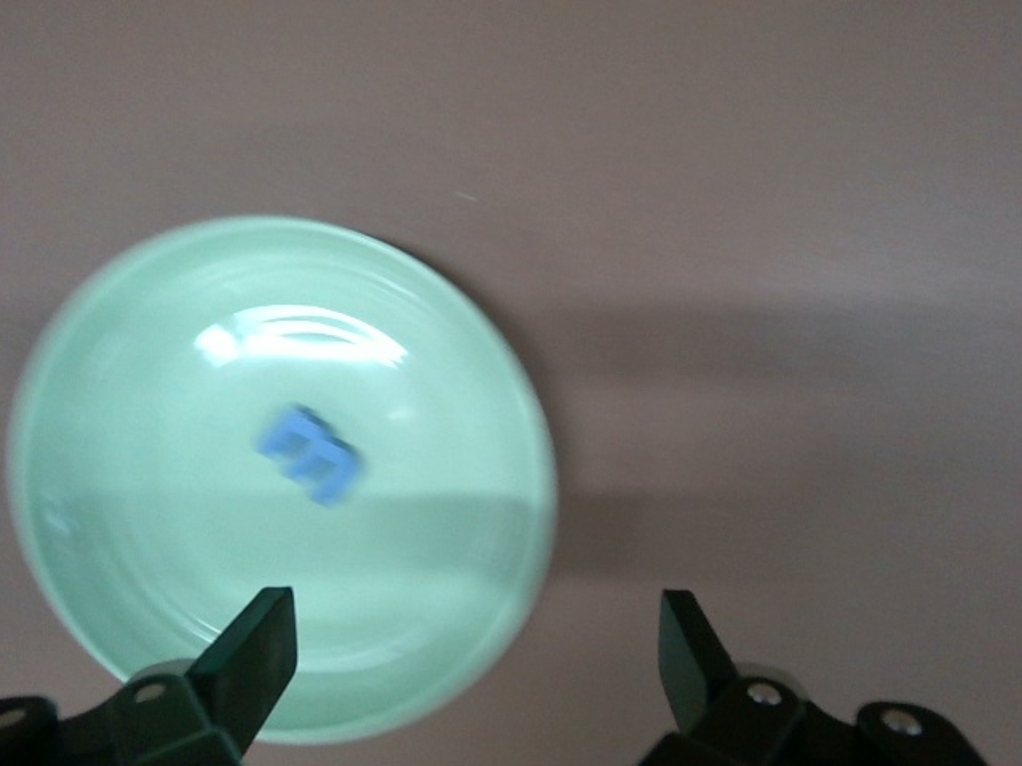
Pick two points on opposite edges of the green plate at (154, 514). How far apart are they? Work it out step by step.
Real size ≈ 20.5 cm
Edges: (30, 366), (540, 582)
Size in the image = √((540 - 30)² + (582 - 366)²) = 554 px
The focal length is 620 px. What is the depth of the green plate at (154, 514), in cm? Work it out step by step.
Depth = focal length · real size / size in the image = 620 · 20.5 / 554 = 22.9 cm
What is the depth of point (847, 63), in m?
0.23
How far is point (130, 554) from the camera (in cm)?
24.7
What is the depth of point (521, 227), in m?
0.24
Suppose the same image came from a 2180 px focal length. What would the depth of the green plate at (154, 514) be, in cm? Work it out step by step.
Depth = focal length · real size / size in the image = 2180 · 20.5 / 554 = 80.7 cm
